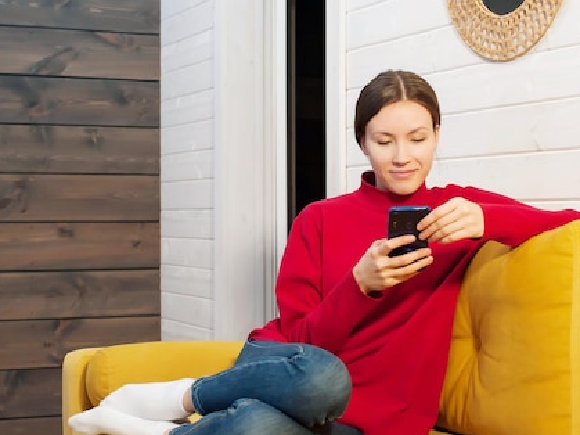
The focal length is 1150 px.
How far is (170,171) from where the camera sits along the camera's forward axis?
15.0 feet

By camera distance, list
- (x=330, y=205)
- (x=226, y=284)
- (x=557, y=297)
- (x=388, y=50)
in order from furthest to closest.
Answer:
(x=226, y=284) > (x=388, y=50) > (x=330, y=205) > (x=557, y=297)

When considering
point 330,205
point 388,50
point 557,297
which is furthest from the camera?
point 388,50

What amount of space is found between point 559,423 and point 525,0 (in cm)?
103

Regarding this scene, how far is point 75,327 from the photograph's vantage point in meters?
4.52

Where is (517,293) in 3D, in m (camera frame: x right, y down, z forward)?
(0.42, 0.14, 2.13)

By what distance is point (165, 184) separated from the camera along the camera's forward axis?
15.1ft

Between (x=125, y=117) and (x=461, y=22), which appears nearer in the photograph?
(x=461, y=22)

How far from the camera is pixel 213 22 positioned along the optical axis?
13.6 ft

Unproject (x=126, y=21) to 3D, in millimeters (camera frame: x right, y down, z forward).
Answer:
(-655, -785, 4615)

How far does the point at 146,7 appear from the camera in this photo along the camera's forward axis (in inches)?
183

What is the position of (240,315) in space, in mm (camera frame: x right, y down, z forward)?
(-175, 342, 4027)

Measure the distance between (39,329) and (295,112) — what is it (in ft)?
4.27

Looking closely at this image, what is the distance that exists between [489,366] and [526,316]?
0.51 feet

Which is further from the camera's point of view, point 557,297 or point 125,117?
point 125,117

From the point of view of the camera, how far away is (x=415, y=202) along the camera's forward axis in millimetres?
2343

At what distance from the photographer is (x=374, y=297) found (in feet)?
7.14

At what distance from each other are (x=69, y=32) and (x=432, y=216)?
2773mm

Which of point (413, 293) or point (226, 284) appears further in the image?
point (226, 284)

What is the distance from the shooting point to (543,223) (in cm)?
217

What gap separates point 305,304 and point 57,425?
2.43 meters

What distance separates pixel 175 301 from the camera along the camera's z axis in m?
4.51

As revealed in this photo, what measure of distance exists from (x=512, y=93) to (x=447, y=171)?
1.02 feet
